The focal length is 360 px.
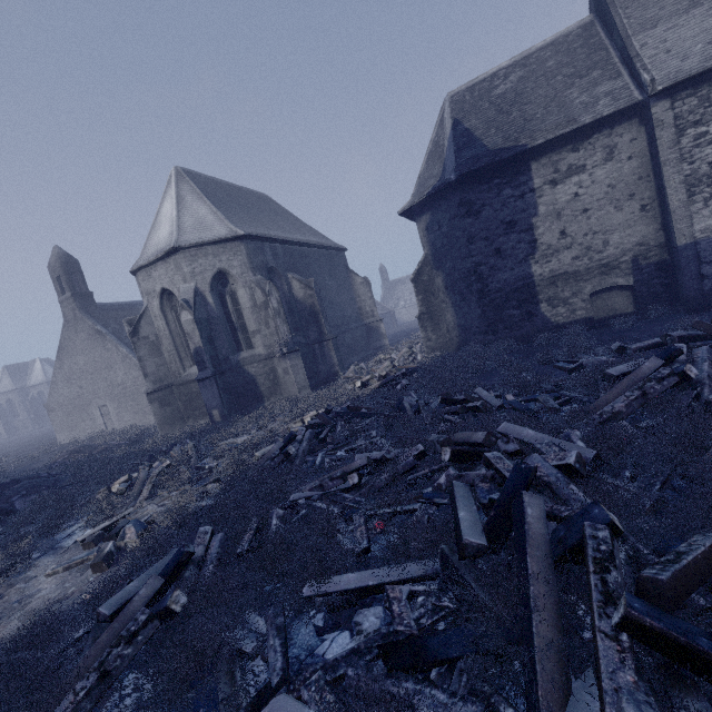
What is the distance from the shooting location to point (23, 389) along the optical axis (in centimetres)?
6178

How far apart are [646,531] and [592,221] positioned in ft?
42.7

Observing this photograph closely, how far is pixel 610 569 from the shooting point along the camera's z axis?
2.57 metres

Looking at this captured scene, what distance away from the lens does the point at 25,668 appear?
3.75 metres

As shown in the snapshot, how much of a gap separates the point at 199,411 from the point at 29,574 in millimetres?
9551

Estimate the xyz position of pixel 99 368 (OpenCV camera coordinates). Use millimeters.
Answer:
(-17152, 856, 23812)

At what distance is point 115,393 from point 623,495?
27.4 metres

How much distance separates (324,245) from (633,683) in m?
21.6

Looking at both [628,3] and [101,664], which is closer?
[101,664]

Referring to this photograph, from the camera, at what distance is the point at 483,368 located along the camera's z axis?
1170 cm

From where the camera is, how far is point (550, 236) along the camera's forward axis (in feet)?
43.7

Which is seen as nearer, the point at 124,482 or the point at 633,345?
the point at 633,345

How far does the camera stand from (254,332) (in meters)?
15.7

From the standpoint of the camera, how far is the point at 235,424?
13.6m

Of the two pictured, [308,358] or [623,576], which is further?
[308,358]

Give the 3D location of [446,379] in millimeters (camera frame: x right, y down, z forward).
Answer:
(2670, 704, 10484)

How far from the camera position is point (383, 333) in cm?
2478

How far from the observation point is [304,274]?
63.2 ft

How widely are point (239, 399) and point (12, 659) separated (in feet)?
38.6

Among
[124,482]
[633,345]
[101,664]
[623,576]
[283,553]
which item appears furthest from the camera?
[124,482]

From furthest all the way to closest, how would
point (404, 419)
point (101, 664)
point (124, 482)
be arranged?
1. point (124, 482)
2. point (404, 419)
3. point (101, 664)

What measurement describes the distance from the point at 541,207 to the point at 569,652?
14.2 m

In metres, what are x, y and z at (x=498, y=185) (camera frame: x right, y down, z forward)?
(5.49, -6.56, 13.67)
